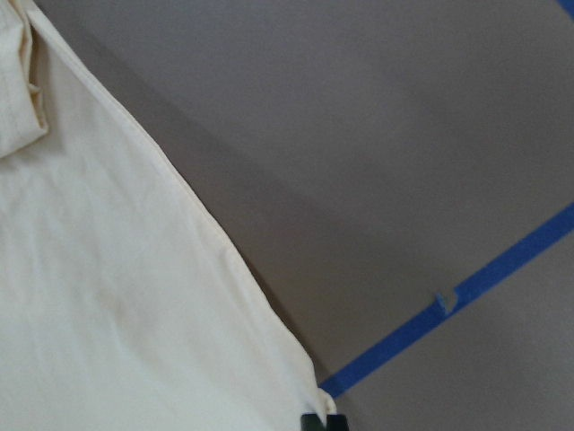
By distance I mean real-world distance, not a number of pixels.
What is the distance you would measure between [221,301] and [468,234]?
0.122 metres

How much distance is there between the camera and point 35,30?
225mm

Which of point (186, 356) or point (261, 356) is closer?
point (261, 356)

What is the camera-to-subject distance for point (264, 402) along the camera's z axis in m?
0.191

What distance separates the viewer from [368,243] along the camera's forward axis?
0.201 m

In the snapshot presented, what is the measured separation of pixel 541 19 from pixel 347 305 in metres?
0.159

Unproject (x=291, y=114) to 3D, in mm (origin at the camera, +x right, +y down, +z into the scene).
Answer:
(2, -49, 206)

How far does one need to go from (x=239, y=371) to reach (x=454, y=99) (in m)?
0.163

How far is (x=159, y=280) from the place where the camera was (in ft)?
0.714

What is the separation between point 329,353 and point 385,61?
0.472 ft

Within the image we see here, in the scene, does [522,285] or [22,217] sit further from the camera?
[22,217]

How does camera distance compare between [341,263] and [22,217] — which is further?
[22,217]

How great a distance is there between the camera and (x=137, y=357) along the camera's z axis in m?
0.220

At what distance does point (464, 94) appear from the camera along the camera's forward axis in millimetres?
192

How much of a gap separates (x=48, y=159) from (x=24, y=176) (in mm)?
18

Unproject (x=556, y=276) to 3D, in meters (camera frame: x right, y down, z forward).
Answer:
(0.122, 0.028, 0.187)

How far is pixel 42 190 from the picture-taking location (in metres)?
0.228

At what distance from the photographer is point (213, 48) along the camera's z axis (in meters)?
0.211

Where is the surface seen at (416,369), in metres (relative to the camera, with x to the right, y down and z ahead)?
(0.062, 0.074, 0.199)

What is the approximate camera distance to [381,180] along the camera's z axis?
0.653ft

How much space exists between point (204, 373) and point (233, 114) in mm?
132
